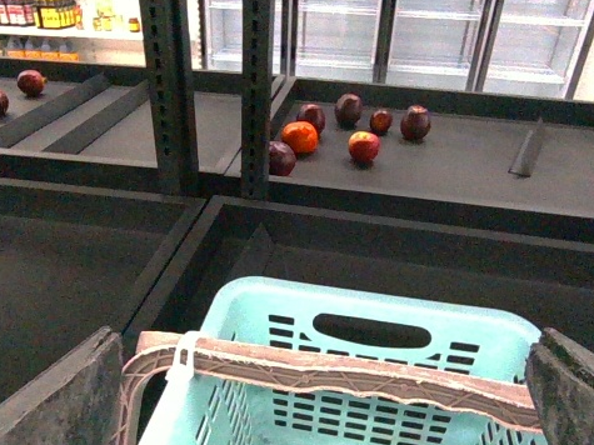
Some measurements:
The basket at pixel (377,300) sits 46.3 cm from the camera.
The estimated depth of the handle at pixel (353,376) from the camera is 29.8 cm.
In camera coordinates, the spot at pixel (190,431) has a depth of 35.5 cm.
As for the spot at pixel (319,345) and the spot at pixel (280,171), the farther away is the spot at pixel (280,171).
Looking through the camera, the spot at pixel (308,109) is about 138.3 cm away.
